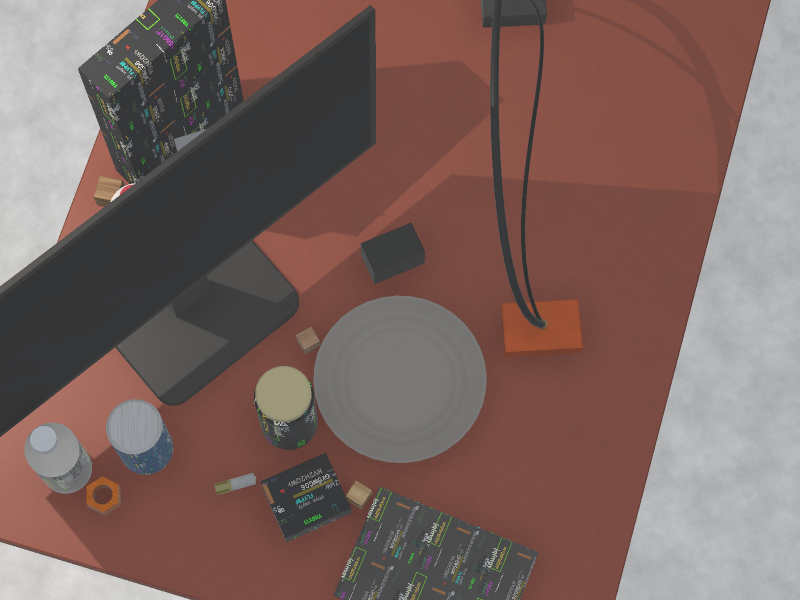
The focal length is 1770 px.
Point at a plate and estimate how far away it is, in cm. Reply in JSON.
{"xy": [400, 379], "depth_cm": 221.2}
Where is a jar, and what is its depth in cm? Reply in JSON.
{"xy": [286, 407], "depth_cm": 204.9}
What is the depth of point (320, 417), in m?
2.200
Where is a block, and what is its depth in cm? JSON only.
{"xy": [392, 253], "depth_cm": 221.6}
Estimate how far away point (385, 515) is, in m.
2.148
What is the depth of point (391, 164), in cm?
230.4
